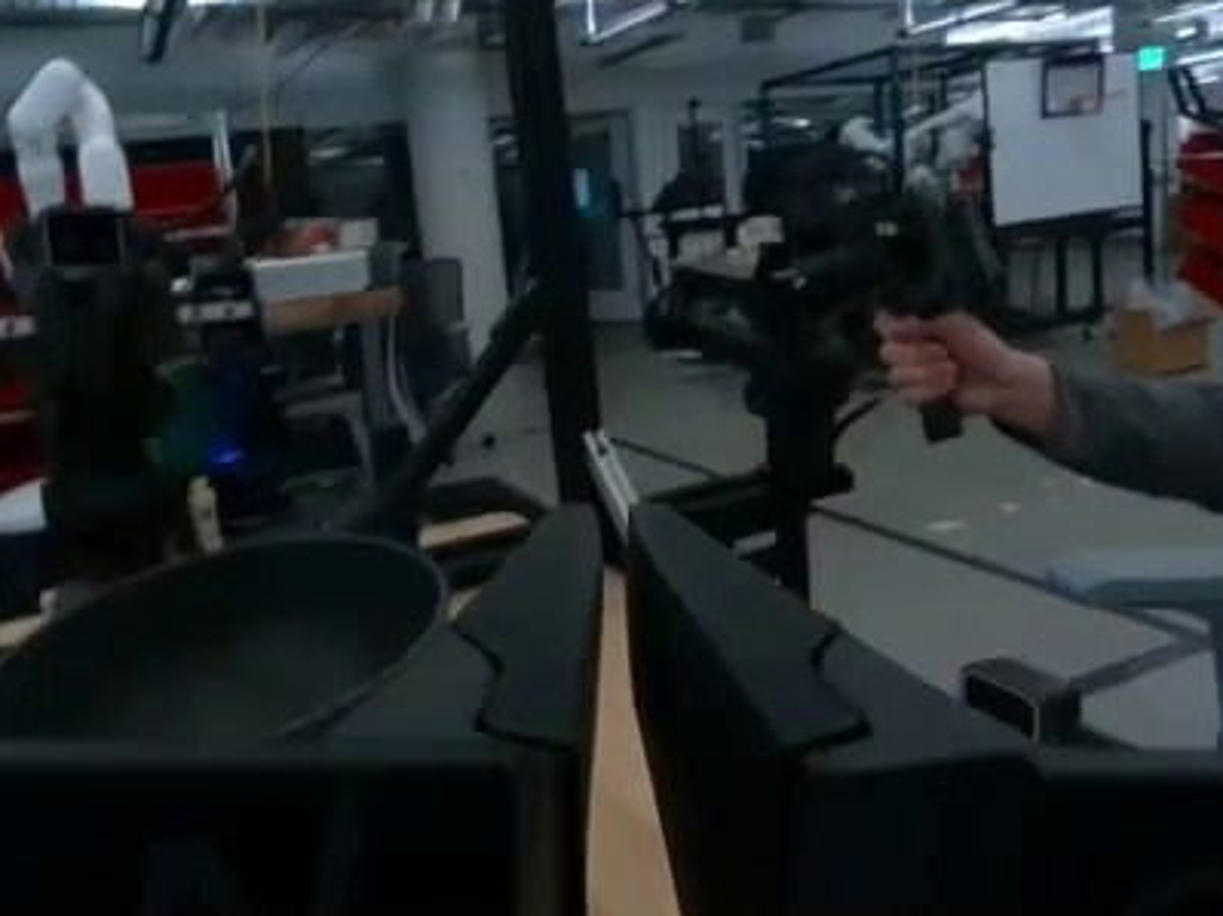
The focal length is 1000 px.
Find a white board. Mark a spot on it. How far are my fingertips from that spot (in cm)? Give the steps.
Where the fingertips would meet: pixel (629, 560), depth ≈ 11.0 cm
White board: pixel (1065, 166), depth ≈ 488.4 cm
Ahead = object depth - fingertip depth = 488.4 - 11.0 = 477.4 cm
Right of the fingertips ≈ 260.3 cm
Down from the fingertips ≈ -110.7 cm
Distance = √(ahead² + right² + down²) = √(477.4² + 260.3² + (-110.7)²) = 554.9 cm
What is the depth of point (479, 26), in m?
5.075
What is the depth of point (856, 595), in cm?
291.4
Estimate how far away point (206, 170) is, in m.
4.375
